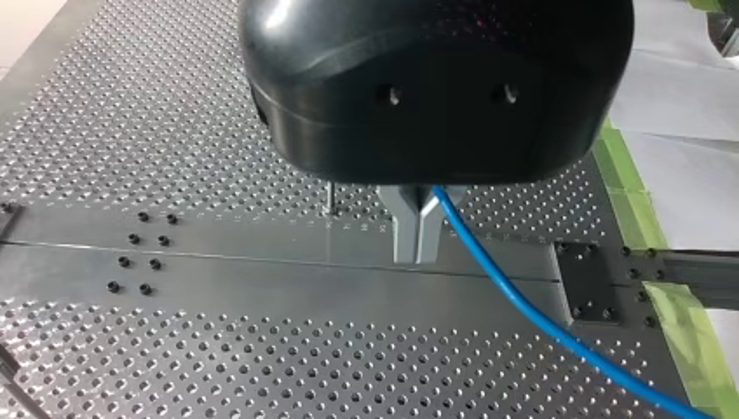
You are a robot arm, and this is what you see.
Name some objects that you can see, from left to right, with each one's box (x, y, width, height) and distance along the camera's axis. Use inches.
green tape: [593, 126, 75, 124]; 25.2 in
white paper sheet: [622, 131, 117, 120]; 26.5 in
green tape: [645, 283, 94, 134]; 20.3 in

